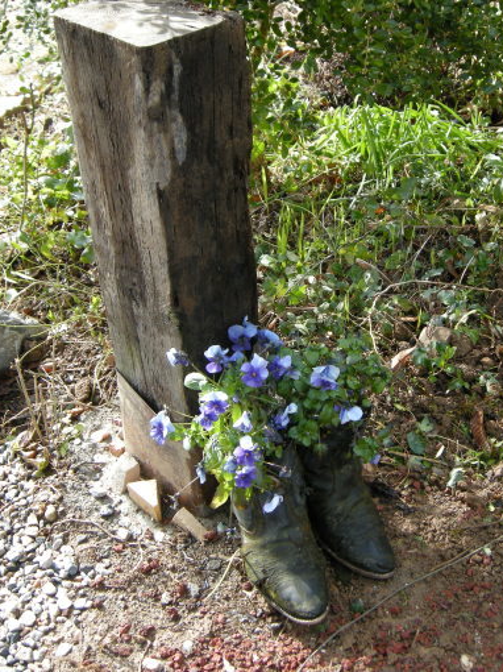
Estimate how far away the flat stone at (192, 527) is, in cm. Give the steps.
Endpoints: (175, 512), (207, 539)
Physical size: about 12.3 cm
Size in the image = sqrt((207 - 175)^2 + (539 - 512)^2) = 42 px
Focal length: about 840 px
Distance = focal length * physical size / size in the image = 840 * 12.3 / 42 = 246.0 cm
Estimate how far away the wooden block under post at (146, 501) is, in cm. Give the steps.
Endpoints: (154, 479), (155, 522)
Physical size: about 12.8 cm
Size in the image = sqrt((155 - 154)^2 + (522 - 479)^2) = 43 px
Distance = focal length * physical size / size in the image = 840 * 12.8 / 43 = 250.0 cm
